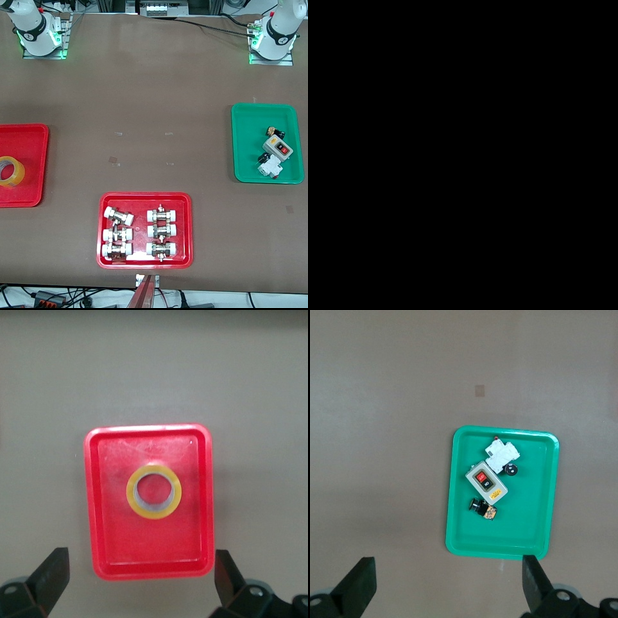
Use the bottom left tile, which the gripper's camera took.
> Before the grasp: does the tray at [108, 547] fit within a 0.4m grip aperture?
yes
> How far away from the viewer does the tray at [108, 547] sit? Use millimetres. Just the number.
561
